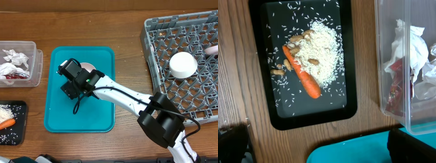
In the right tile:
The side offset from the fingertips to the red snack wrapper seen at [397, 86] works out to 16.7 cm right.
The remaining forward travel before the fingers are even with the red snack wrapper seen at [397, 86] is 20.2 cm.
